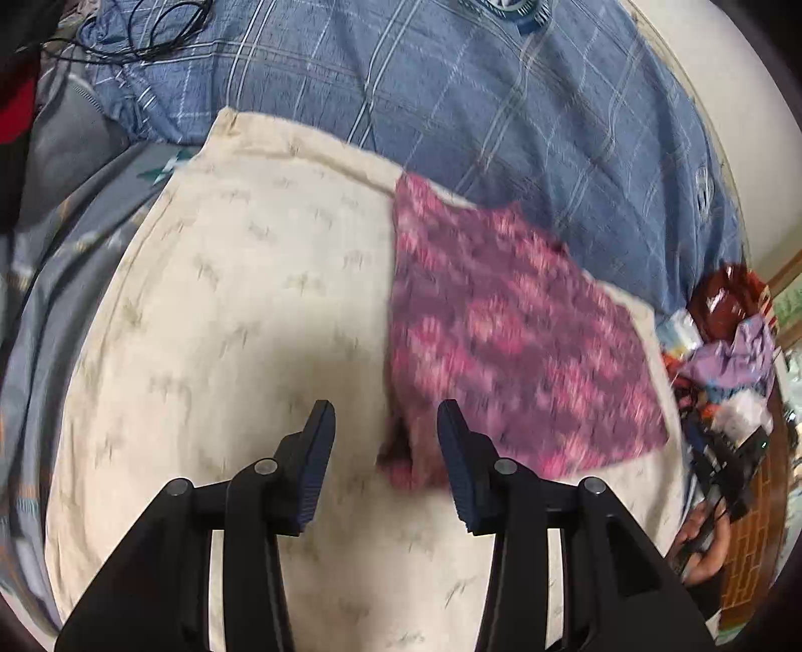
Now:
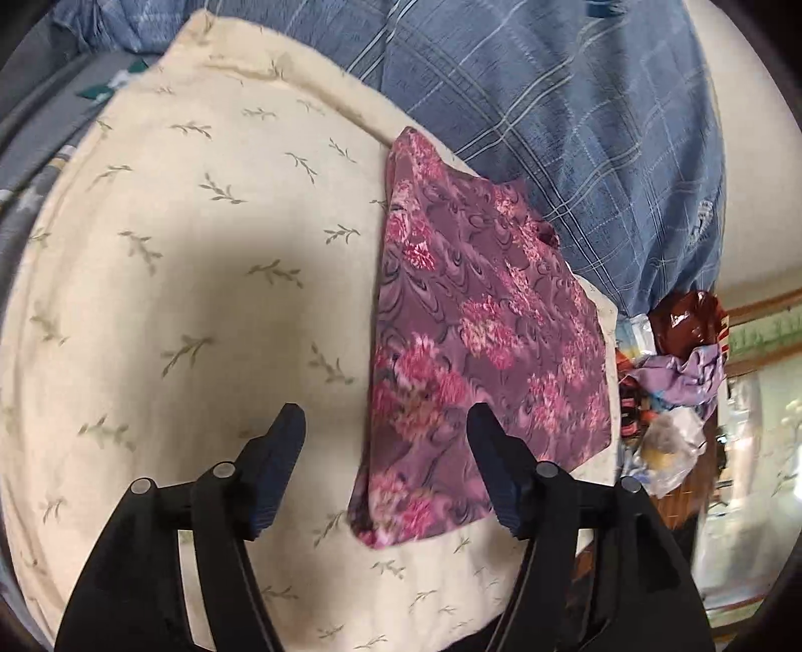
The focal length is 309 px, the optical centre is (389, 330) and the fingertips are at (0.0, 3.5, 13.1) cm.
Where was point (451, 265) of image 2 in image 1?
[452, 273]
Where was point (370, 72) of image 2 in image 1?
[365, 138]
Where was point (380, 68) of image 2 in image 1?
[371, 133]
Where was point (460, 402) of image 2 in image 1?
[469, 372]
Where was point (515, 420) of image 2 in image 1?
[533, 398]
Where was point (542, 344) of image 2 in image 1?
[558, 336]
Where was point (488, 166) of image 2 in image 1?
[484, 196]
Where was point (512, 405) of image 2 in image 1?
[527, 384]
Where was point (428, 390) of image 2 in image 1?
[437, 360]
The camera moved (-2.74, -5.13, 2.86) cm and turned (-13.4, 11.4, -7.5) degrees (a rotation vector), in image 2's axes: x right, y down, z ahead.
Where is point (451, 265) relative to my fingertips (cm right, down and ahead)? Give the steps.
Match in image 1: (452, 273)
Lens distortion: small
Corrected for the turn = (452, 273) rotated by (13.4, -11.4, 7.5) degrees = (404, 201)
Shift in y = 201 - 265 = -64 px
Pixels from centre = 201 - 330 = -129 px
Depth = (focal length × move down - pixels from centre × move ahead) / shift = (309 × (-5.13) - (-129) × 2.86) / (-64) = (-1585.17 - (-368.94)) / (-64) = -1216.23 / (-64) = 19.0 cm
Right of the camera ≈ 4.0 cm
Down from the camera ≈ -4.2 cm
Offset = (right, down, depth) - fingertips = (4.0, -4.2, 19.0) - (0.0, 3.5, 13.1) = (4.0, -7.7, 5.9) cm
Is that point where the fingertips would close? no
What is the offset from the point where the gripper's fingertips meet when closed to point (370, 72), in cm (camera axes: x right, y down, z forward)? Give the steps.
Match in image 1: (365, 138)
Lens distortion: too large to triangulate
Depth ≈ 17.4 cm
Right of the camera ≈ -1.4 cm
Down from the camera ≈ -19.7 cm
Offset = (right, down, depth) - fingertips = (-1.4, -19.7, 17.4) - (0.0, 3.5, 13.1) = (-1.4, -23.2, 4.3) cm
Is that point where the fingertips would close? no
